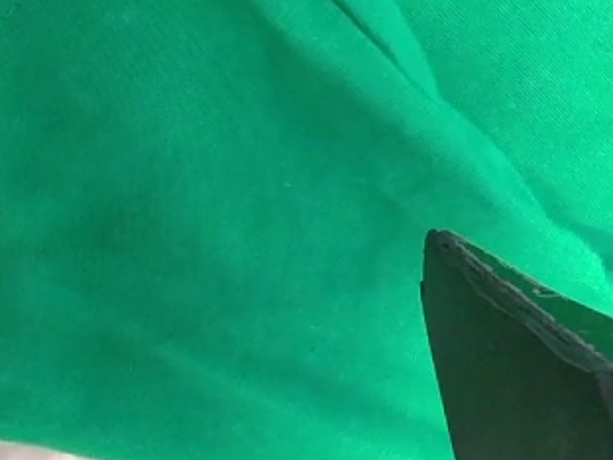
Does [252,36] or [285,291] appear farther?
[285,291]

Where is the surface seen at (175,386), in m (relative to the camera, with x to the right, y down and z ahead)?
(-0.032, 0.038, 0.189)

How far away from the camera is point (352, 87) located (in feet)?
0.543

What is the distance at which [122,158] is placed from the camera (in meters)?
0.157

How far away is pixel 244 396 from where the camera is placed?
0.200 meters

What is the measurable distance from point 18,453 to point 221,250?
6.7 cm

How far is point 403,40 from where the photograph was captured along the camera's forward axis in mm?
170

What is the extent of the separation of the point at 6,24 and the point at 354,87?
7.3 centimetres

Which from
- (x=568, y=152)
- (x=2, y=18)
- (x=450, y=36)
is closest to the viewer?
(x=2, y=18)

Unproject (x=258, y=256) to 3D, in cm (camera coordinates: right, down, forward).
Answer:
(-1.2, 0.6, 18.2)

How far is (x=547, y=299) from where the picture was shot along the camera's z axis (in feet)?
0.363

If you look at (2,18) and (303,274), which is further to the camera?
(303,274)

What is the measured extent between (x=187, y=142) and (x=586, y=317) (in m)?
0.088

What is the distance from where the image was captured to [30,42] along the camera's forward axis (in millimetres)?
137

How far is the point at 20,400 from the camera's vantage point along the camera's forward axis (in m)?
0.171

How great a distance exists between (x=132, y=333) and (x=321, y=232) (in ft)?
0.164

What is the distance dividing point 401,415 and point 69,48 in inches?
5.41

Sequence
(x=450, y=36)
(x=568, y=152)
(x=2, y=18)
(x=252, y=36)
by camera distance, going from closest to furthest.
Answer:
(x=2, y=18)
(x=252, y=36)
(x=450, y=36)
(x=568, y=152)

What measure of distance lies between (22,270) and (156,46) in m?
0.055

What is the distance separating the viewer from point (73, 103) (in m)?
0.147

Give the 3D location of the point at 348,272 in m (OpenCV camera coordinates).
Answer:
(0.010, 0.010, 0.193)

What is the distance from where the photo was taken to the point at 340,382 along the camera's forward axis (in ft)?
0.686

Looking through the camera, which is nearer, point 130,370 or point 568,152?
point 130,370
